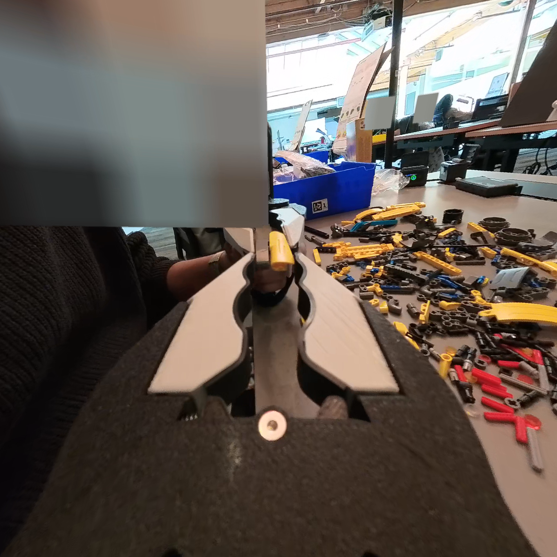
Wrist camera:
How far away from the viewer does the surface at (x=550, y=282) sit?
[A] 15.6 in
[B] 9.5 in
[B]
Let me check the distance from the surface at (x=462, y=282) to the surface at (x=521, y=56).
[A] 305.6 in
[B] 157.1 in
[A]
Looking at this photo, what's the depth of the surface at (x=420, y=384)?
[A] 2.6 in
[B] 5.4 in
[A]
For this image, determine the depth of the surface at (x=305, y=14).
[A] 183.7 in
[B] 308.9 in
[A]
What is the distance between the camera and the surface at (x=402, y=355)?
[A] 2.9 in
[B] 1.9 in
[A]
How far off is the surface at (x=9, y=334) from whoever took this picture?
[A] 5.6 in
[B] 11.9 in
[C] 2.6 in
[A]
